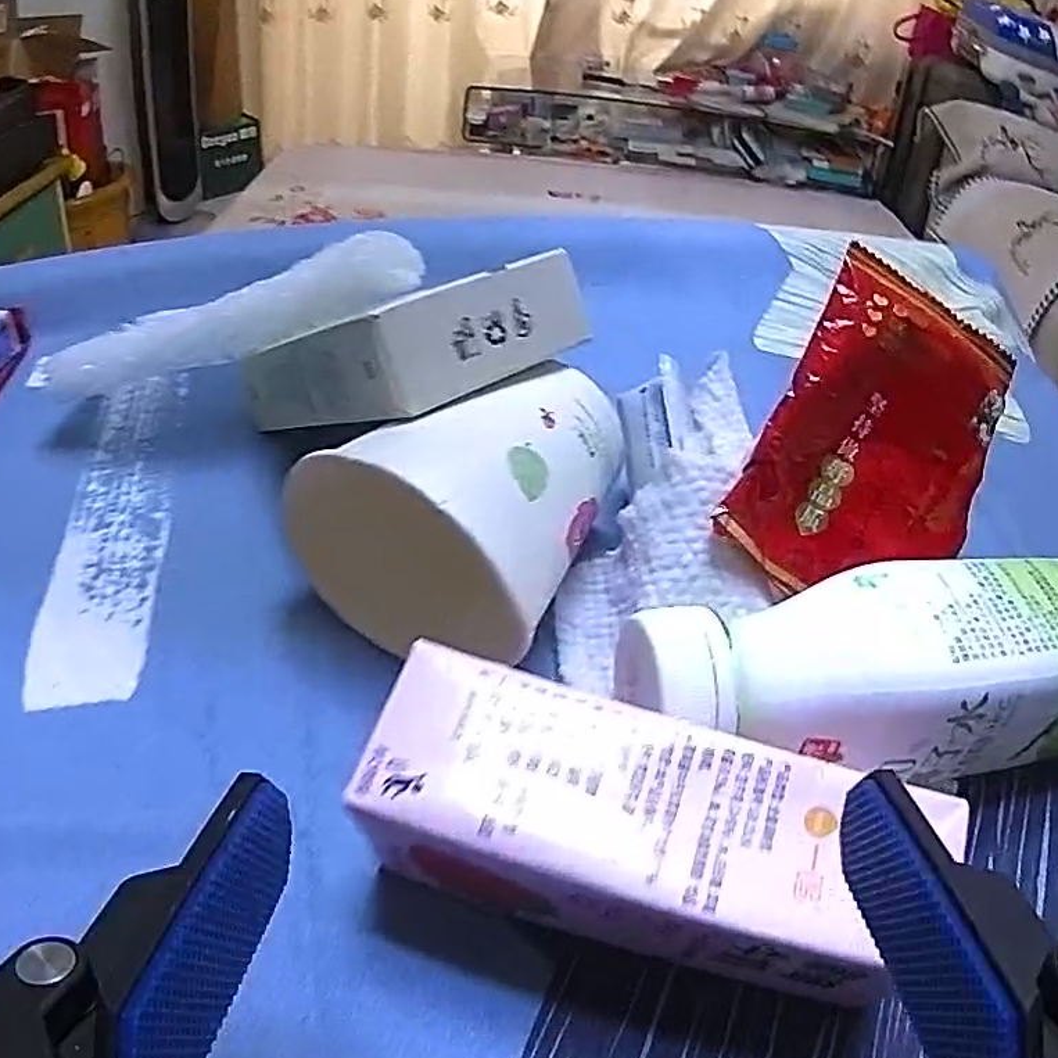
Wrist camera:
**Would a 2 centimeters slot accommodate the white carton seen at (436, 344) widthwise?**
No

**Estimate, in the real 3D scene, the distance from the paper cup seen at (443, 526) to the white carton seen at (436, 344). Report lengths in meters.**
Around 0.054 meters, point to point.

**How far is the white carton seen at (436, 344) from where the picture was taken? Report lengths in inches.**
8.8 inches, roughly.

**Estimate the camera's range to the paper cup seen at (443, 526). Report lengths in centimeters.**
Depth: 20.3 centimeters.

